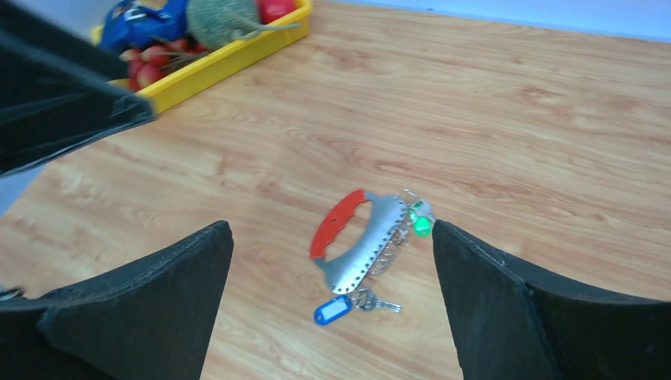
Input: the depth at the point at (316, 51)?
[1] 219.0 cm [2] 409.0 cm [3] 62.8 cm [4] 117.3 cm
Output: [3] 62.8 cm
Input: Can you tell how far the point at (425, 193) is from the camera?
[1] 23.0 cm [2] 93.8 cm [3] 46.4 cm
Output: [3] 46.4 cm
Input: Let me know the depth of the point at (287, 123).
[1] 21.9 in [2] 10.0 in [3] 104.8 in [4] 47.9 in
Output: [1] 21.9 in
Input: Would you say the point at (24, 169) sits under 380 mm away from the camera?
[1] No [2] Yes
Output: [2] Yes
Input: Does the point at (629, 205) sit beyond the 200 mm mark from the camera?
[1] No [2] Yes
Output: [2] Yes
